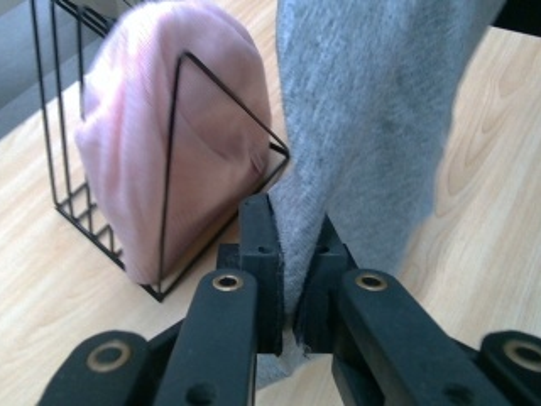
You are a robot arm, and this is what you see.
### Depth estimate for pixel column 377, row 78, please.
Approx. 93 mm.

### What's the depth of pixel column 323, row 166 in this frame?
Approx. 85 mm.

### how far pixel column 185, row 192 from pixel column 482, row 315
Approx. 239 mm.

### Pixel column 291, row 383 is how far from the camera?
Approx. 265 mm.

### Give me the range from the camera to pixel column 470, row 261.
Approx. 310 mm.

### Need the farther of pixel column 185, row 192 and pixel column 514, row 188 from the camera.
Pixel column 514, row 188.

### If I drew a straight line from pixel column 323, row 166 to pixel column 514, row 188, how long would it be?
Approx. 334 mm.

